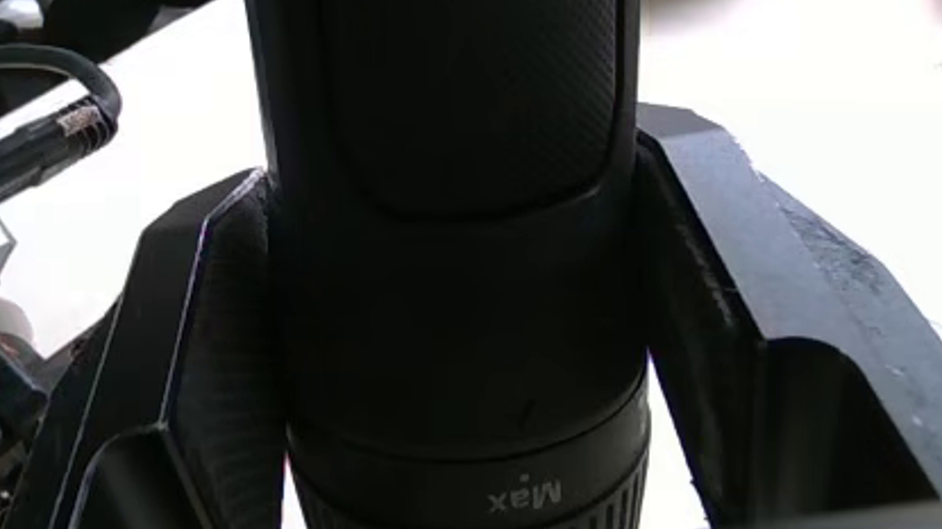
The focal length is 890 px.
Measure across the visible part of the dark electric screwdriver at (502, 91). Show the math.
True size ≈ 3.0 cm
Opposite edges: (261, 92), (633, 91)
Apparent size = √((633 - 261)² + (92 - 91)²) = 372 px
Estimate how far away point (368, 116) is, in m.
0.069
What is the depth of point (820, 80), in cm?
40.5
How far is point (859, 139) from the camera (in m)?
0.357
